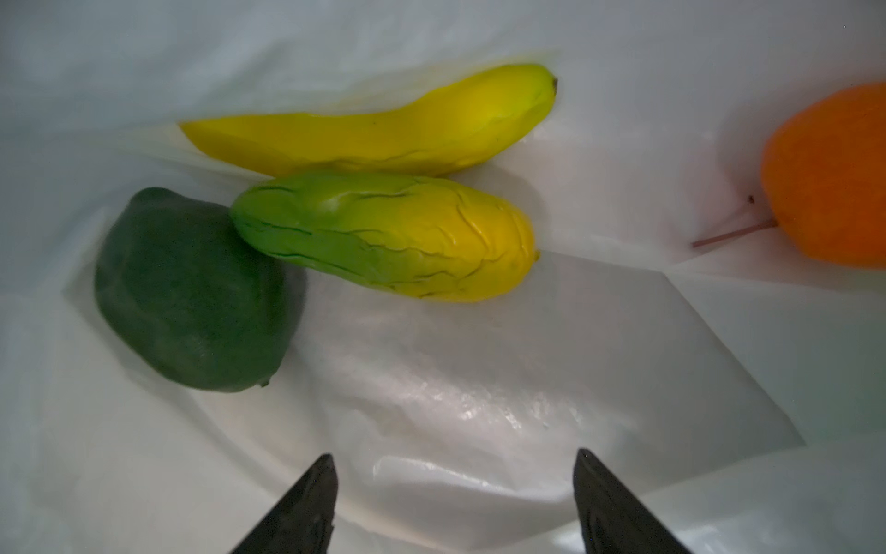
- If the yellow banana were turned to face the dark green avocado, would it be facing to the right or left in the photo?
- left
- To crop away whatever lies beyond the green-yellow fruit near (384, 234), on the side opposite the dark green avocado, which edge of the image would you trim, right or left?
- right
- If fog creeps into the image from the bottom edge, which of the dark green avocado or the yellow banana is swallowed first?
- the dark green avocado
